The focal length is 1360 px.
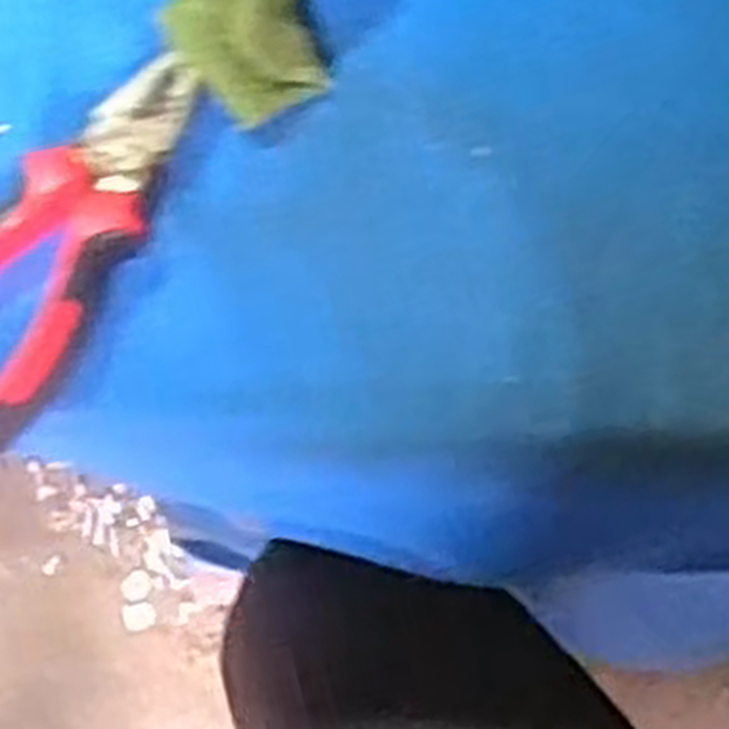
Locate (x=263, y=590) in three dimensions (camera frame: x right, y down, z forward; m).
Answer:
(-0.042, 0.091, 0.565)

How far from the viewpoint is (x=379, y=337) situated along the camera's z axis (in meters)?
0.411

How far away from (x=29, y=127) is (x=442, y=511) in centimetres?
18.0

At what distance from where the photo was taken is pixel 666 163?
0.440 m

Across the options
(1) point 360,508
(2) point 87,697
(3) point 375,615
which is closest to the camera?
(1) point 360,508

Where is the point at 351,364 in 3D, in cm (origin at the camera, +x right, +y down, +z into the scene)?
(-0.4, 0.0, 41.2)

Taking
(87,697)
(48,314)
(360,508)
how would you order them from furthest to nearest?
1. (87,697)
2. (360,508)
3. (48,314)

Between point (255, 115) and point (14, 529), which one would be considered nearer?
point (255, 115)

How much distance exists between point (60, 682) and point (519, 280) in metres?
0.685

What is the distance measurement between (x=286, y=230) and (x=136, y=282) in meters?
0.049

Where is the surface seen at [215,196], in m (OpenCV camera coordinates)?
(-0.047, -0.053, 0.421)

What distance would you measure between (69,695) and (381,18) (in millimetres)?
683

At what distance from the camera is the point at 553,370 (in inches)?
16.05

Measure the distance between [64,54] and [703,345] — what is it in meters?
0.225

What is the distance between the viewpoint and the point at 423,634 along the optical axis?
0.556m

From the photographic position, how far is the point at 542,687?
547 millimetres

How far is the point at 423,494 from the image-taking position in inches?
16.72

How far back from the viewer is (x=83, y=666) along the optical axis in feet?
3.279

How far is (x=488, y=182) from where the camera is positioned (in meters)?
0.433

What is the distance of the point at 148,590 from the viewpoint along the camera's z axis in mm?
1012

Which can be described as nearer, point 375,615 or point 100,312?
point 100,312

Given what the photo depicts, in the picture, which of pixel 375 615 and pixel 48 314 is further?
pixel 375 615

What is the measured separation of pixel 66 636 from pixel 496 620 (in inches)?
21.17
